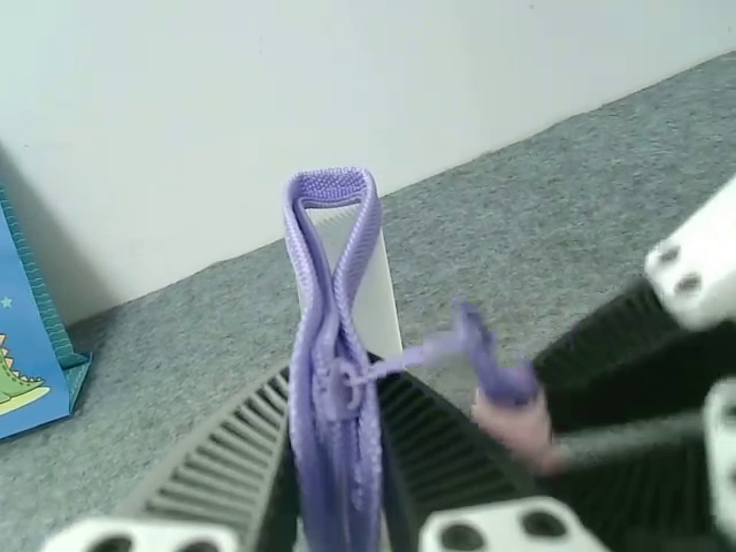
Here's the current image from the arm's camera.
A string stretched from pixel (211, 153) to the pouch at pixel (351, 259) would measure 16.8 inches.
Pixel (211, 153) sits 20.1 inches from the camera.
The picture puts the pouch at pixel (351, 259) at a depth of 5.0 inches.
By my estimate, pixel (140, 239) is 21.1 inches from the camera.
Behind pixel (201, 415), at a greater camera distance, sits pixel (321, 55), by 3.3 inches.
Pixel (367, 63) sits 19.9 inches from the camera.
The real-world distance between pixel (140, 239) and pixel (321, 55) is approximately 10.2 inches.
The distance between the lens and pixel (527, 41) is 21.1 inches.
